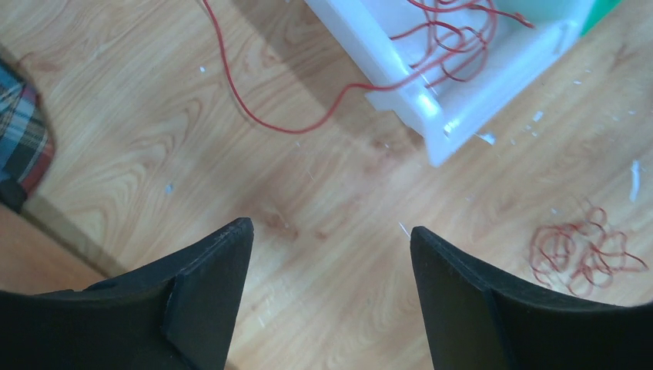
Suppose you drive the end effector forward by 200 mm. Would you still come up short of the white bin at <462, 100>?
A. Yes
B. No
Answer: B. No
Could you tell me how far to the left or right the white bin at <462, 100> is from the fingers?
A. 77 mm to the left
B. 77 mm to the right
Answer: B. 77 mm to the right
